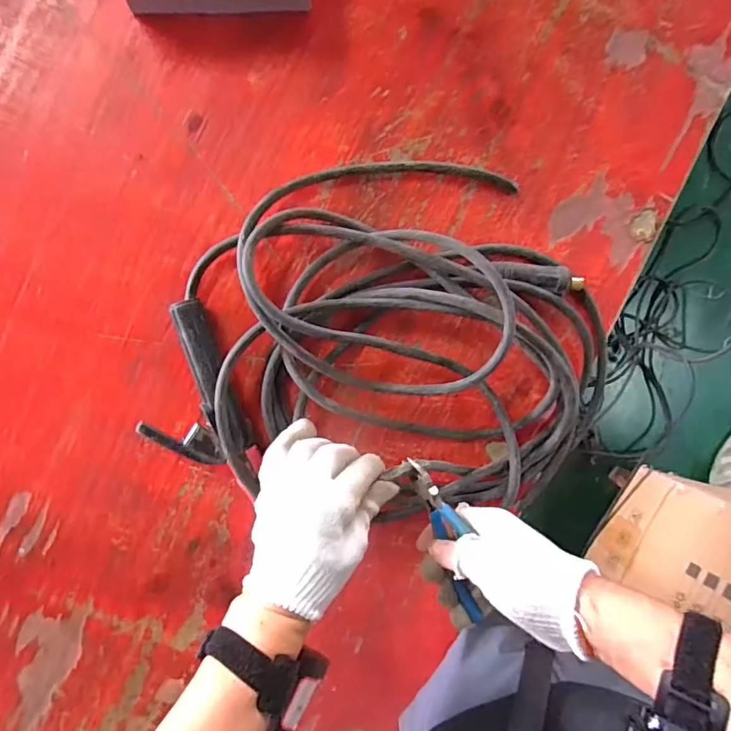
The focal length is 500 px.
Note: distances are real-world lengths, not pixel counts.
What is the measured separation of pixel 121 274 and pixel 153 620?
1.161ft

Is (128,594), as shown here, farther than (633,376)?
No

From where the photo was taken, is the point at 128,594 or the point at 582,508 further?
the point at 582,508

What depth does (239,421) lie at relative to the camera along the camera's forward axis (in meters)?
0.484

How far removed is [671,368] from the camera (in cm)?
136.0

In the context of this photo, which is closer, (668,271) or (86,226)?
(86,226)

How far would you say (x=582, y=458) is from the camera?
1.365m

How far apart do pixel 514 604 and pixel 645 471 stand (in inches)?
40.65

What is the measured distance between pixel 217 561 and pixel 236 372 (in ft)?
0.646

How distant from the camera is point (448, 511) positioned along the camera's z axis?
0.436 meters

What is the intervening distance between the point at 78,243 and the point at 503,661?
0.589 m

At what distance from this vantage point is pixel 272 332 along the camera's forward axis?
0.457 m

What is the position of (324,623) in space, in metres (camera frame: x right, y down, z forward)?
(-0.043, 0.274, 0.530)

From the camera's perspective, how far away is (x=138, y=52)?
473 millimetres

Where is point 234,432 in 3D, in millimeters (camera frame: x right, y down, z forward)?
(-125, 65, 480)

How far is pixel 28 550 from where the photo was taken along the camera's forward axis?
0.499 metres

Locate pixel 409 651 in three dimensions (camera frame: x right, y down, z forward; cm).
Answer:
(4.8, 31.0, 54.2)

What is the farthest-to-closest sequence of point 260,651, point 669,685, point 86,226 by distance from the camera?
1. point 86,226
2. point 260,651
3. point 669,685

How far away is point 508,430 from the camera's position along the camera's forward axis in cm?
50.2

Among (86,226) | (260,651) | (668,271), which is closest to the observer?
(260,651)

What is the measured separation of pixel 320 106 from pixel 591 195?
11.44 inches

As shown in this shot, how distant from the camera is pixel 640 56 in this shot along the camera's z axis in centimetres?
51.1

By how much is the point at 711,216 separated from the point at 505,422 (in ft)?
3.870
